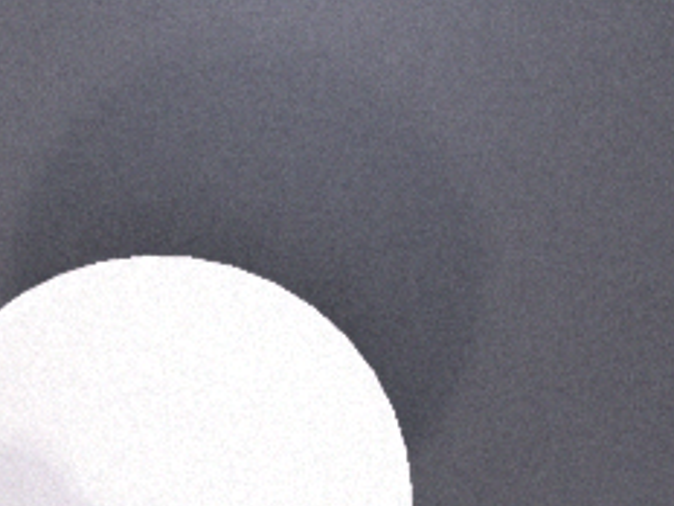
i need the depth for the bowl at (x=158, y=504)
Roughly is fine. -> Around 284 mm
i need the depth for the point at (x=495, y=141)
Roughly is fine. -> Around 284 mm
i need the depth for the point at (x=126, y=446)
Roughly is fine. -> Around 282 mm
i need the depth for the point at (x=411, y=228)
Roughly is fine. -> Around 285 mm
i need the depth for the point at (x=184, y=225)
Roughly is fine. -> Around 281 mm
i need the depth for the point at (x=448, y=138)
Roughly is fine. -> Around 283 mm
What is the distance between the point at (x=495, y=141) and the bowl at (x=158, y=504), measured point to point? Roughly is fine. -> Around 107 mm
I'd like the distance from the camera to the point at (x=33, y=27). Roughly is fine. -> Around 275 mm
